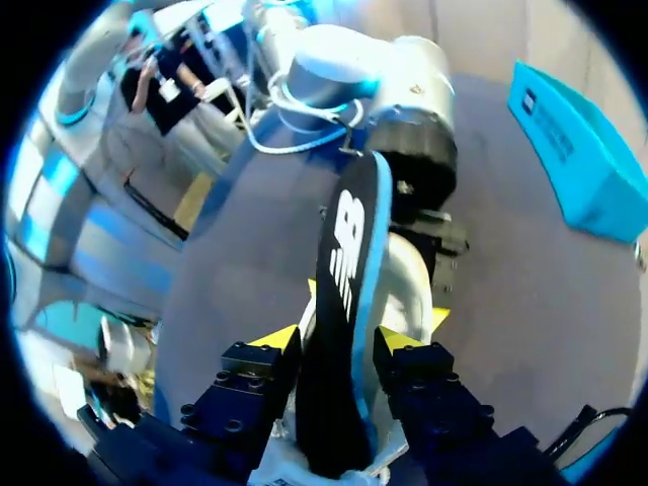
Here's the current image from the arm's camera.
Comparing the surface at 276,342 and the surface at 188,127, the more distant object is the surface at 188,127.
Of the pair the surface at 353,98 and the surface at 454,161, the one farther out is the surface at 353,98.
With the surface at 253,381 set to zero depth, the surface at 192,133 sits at 92.6 centimetres.
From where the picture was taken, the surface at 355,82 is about 18.9 centimetres away.
